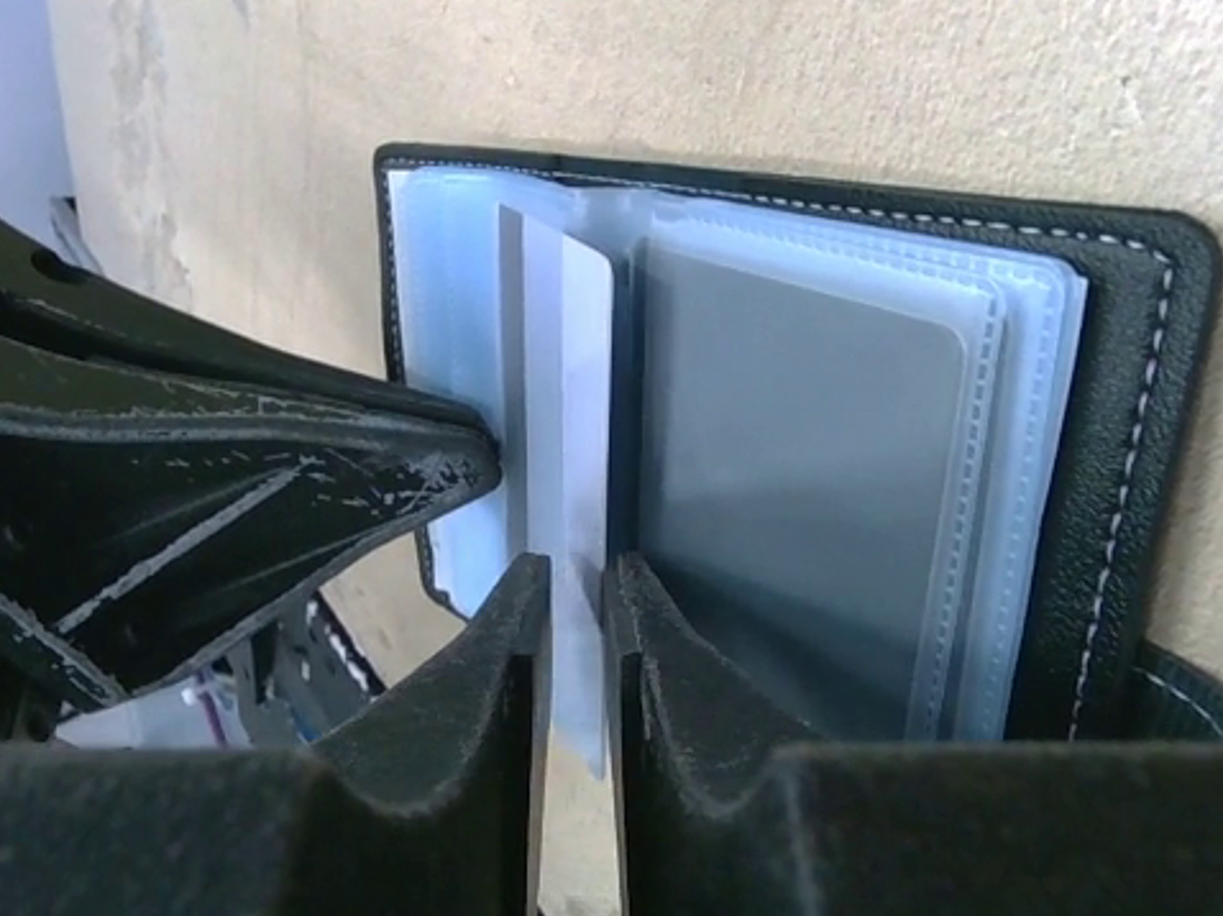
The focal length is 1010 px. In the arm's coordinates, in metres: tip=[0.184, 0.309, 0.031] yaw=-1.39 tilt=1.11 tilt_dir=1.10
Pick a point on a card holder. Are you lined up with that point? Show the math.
Card holder: pixel (1144, 267)
Where the gripper would land if lowered straight down: (687, 544)
Error right in the picture ≈ 0.067 m
Error up in the picture ≈ 0.051 m
Picture right, in the arm's axes = (cos(yaw), sin(yaw)) = (cos(-1.39), sin(-1.39)) = (0.180, -0.984)
Picture up, in the arm's axes = (-sin(yaw), cos(yaw)) = (0.984, 0.180)
Move = error right × picture right + error up × picture up = 0.067 × (0.180, -0.984) + 0.051 × (0.984, 0.180) = (0.062, -0.057) m
New position = tip + move = (0.184, 0.309) + (0.062, -0.057) = (0.246, 0.252) m
Distance to move = √(0.062² + (-0.057)²) = 0.084 m
Lined up (within 0.02 m)? 0.084 ≥ 0.02, so no
